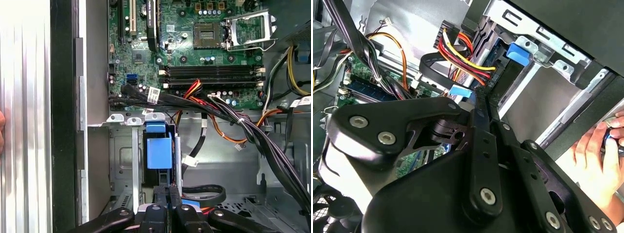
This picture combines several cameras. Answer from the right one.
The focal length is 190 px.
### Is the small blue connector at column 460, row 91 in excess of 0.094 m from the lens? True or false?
true

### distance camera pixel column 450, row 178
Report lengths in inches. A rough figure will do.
3 in

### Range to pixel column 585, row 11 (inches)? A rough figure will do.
4 in

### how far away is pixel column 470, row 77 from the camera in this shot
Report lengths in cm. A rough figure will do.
16 cm

